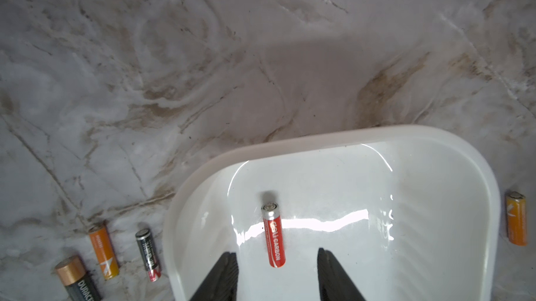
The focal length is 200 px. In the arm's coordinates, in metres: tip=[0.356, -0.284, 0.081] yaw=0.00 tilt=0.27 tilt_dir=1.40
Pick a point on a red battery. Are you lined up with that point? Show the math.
Red battery: at (271, 210)
Where the gripper would land: (274, 199)
Gap right in the image ~ -0.003 m
Gap up in the image ~ -0.005 m
Image right, in the arm's axes = (cos(yaw), sin(yaw)) = (cos(0.00), sin(0.00)) = (1.000, 0.000)
Image up, in the arm's axes = (-sin(yaw), cos(yaw)) = (0.000, 1.000)
Move = gap right * image right + gap up * image up = -0.003 * (1.000, 0.000) + (-0.005) * (0.000, 1.000) = (-0.003, -0.005) m
Goal = tip + move = (0.356, -0.284) + (-0.003, -0.005) = (0.353, -0.289) m
Distance to move = sqrt((-0.003)**2 + (-0.005)**2) = 0.006 m
Lined up (within 0.02 m)? 0.006 < 0.02, so yes
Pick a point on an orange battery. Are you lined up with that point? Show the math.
Orange battery: at (98, 232)
Where the gripper would land: (274, 199)
Gap right in the image ~ -0.142 m
Gap up in the image ~ -0.023 m
Image right, in the arm's axes = (cos(yaw), sin(yaw)) = (cos(0.00), sin(0.00)) = (1.000, 0.000)
Image up, in the arm's axes = (-sin(yaw), cos(yaw)) = (0.000, 1.000)
Move = gap right * image right + gap up * image up = -0.142 * (1.000, 0.000) + (-0.023) * (0.000, 1.000) = (-0.142, -0.023) m
Goal = tip + move = (0.356, -0.284) + (-0.142, -0.023) = (0.214, -0.307) m
Distance to move = sqrt((-0.142)**2 + (-0.023)**2) = 0.144 m
Lined up (within 0.02 m)? 0.144 >= 0.02, so no
